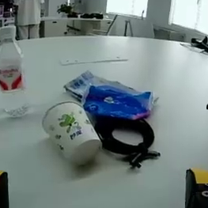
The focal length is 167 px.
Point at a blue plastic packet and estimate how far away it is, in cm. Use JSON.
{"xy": [112, 100], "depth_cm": 33.7}
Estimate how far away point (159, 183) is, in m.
0.207
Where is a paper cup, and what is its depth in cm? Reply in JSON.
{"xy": [70, 133], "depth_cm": 21.3}
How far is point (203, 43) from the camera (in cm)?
143.5
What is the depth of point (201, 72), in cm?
70.0
